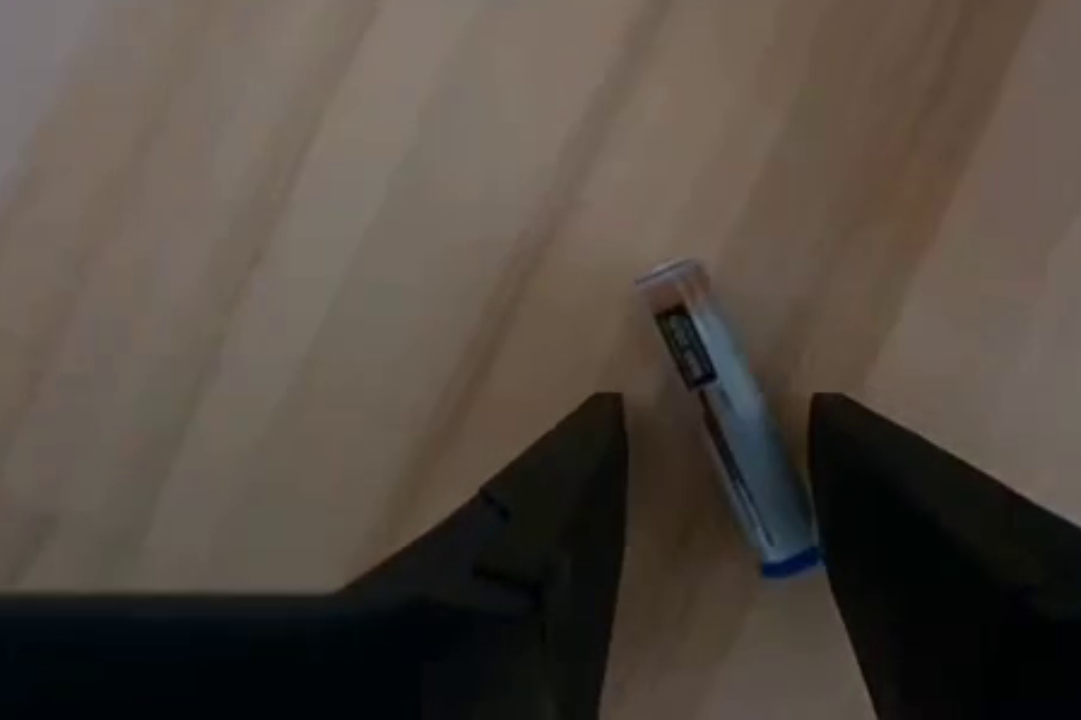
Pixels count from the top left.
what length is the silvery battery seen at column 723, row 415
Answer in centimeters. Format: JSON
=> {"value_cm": 4.3}
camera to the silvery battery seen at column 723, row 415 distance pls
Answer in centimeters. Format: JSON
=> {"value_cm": 9.9}
